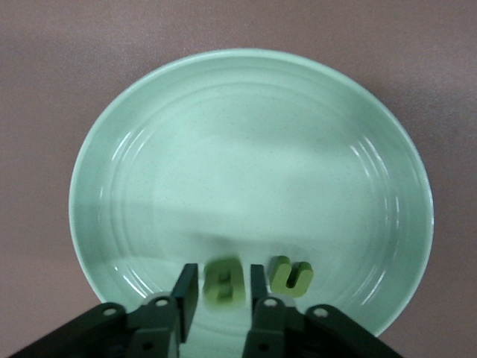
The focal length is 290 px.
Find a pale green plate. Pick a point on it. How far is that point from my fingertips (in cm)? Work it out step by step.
Where the fingertips would meet: at (222, 291), depth ~ 16.4 cm
Pale green plate: at (257, 156), depth ~ 16.6 cm
Forward = object depth - fingertip depth = 16.6 - 16.4 = 0.2 cm
Right of the fingertips ~ 2.0 cm
Down from the fingertips ~ -7.7 cm
Total distance = sqrt(forward**2 + right**2 + down**2) = sqrt(0.2**2 + 2.0**2 + (-7.7)**2) = 8.0 cm
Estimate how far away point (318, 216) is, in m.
0.174
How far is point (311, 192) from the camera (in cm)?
17.0
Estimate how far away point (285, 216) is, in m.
0.176
